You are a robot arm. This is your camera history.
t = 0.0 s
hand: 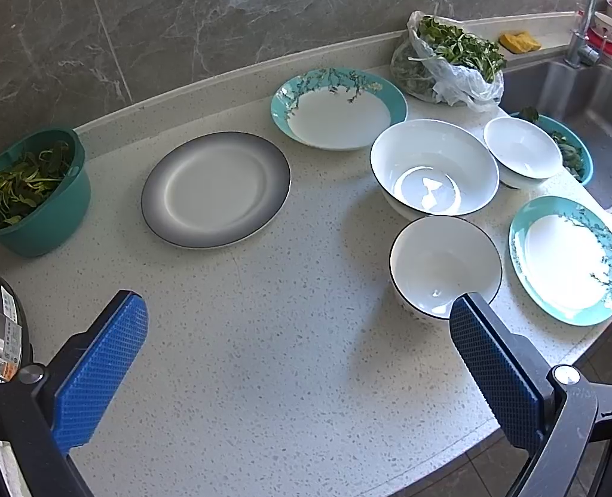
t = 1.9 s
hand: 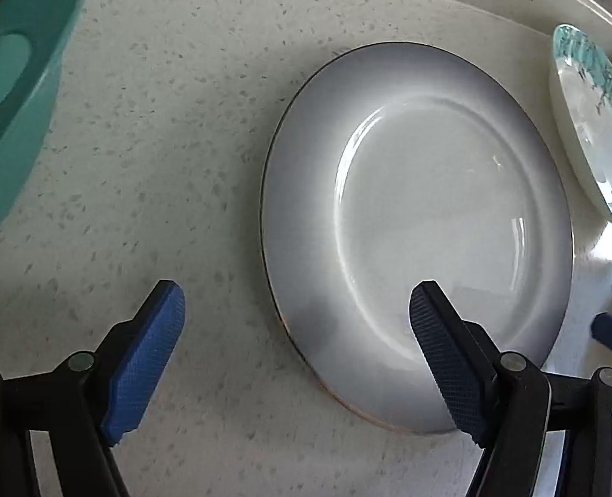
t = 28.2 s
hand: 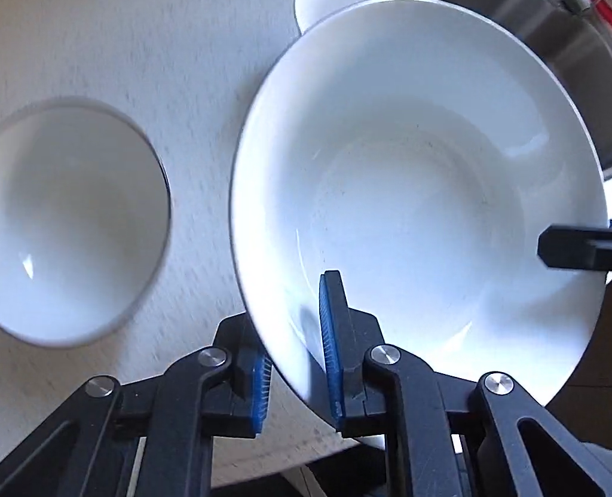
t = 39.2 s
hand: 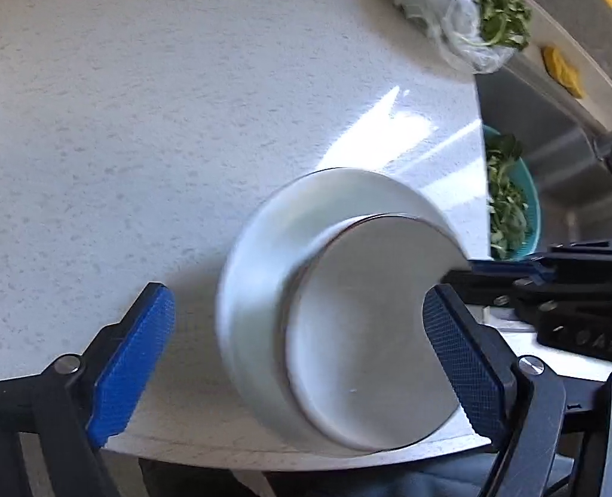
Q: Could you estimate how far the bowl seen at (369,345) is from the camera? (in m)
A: 0.160 meters
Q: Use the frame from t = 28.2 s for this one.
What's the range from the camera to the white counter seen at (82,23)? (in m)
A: 0.189 meters
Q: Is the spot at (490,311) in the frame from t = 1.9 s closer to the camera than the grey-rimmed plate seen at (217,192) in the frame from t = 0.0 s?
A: yes
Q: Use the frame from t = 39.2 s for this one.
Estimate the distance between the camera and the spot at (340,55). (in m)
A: 0.285 meters
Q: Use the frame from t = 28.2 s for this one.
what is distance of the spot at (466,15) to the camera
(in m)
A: 0.098 meters
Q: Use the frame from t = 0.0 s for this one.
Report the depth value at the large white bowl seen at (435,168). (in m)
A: 0.464 meters
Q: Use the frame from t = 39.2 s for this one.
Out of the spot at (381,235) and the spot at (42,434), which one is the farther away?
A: the spot at (381,235)
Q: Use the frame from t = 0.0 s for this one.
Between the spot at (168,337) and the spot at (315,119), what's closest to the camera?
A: the spot at (168,337)
